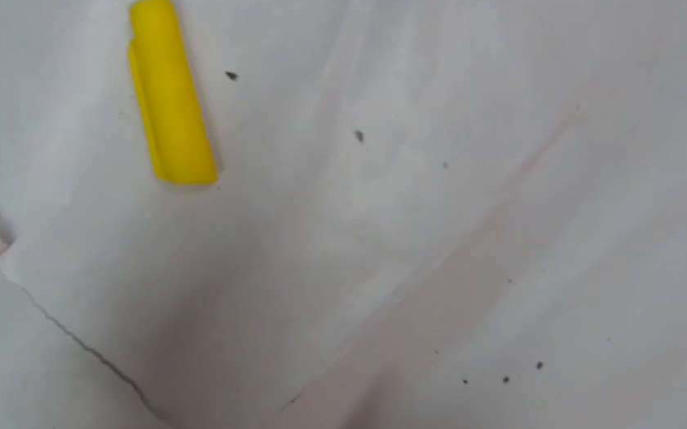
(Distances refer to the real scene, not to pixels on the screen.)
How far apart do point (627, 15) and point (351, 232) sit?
88 mm

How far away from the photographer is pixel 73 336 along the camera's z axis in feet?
0.426

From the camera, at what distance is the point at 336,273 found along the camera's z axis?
0.140 m

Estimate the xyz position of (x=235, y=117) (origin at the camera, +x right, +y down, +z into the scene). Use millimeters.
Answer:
(-28, -23, 133)

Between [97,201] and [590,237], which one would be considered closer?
[97,201]

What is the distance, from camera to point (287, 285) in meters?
0.138

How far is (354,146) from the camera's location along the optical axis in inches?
5.44

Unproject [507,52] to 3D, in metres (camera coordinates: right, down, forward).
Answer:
(0.040, -0.039, 0.143)

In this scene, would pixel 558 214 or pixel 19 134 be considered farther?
pixel 558 214

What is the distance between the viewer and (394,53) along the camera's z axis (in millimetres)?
139

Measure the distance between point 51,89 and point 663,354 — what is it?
166mm

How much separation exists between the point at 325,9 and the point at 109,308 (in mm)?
88

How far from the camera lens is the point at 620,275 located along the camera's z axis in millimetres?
152

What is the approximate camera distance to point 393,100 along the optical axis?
139 mm

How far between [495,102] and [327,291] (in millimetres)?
62

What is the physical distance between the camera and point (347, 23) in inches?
5.36

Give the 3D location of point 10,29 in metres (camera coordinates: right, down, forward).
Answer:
(-0.082, -0.043, 0.122)

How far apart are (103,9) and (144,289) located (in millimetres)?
66

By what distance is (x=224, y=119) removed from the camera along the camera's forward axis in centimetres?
13.2

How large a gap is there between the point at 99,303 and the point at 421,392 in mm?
83
